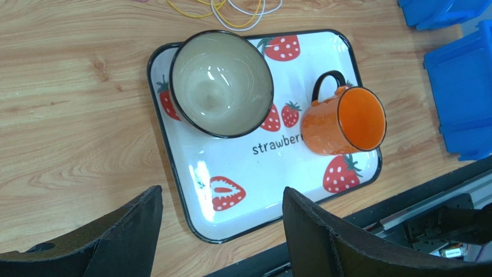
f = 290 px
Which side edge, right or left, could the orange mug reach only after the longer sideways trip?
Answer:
left
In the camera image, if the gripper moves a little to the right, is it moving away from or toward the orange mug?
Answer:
toward
